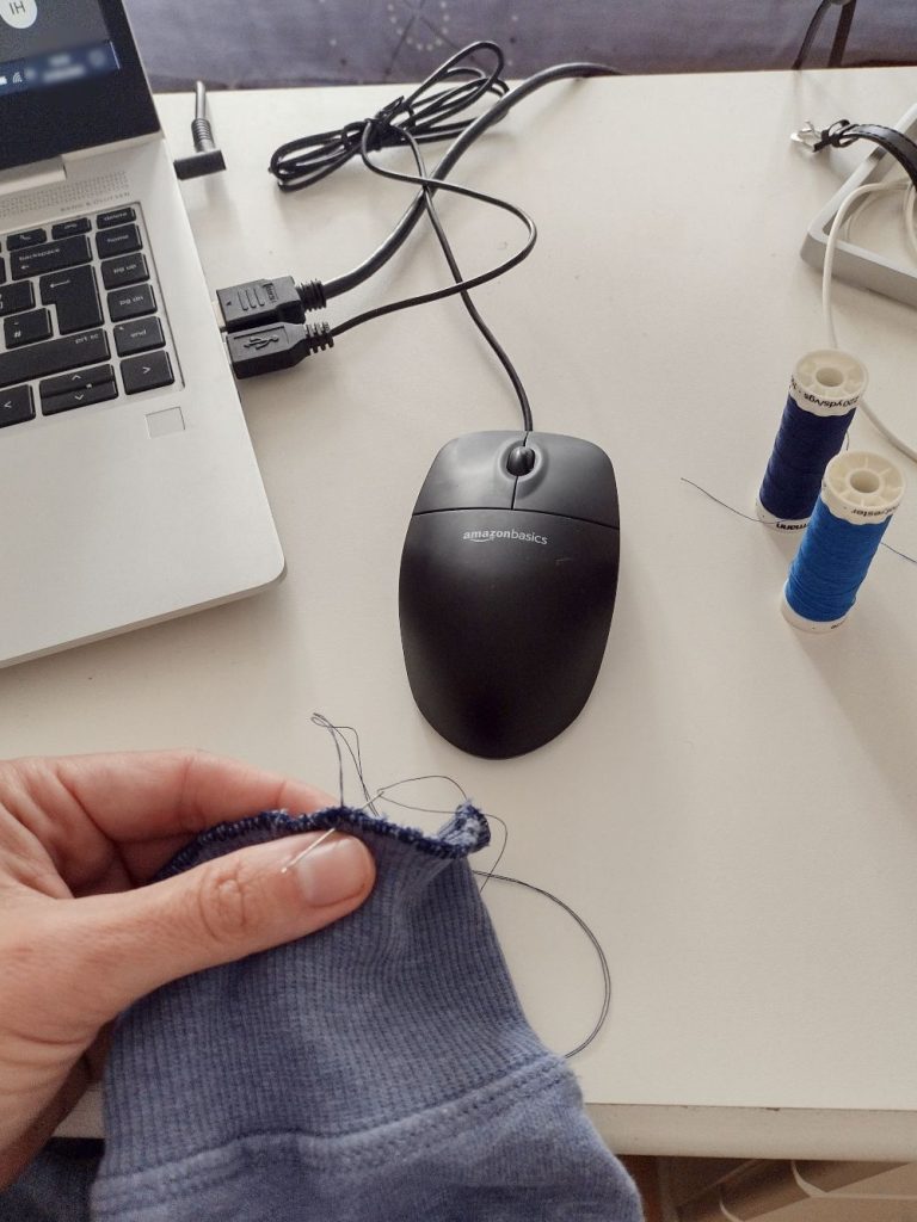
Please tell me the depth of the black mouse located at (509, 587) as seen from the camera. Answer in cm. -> ~36.3 centimetres
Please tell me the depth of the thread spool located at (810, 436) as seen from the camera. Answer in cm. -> ~38.6 centimetres
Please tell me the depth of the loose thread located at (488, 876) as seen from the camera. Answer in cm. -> ~36.0 centimetres
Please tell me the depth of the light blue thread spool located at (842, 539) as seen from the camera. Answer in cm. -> ~36.2 centimetres
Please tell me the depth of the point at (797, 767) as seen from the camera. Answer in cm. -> ~37.4 centimetres
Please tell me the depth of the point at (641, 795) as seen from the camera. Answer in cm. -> ~37.0 centimetres
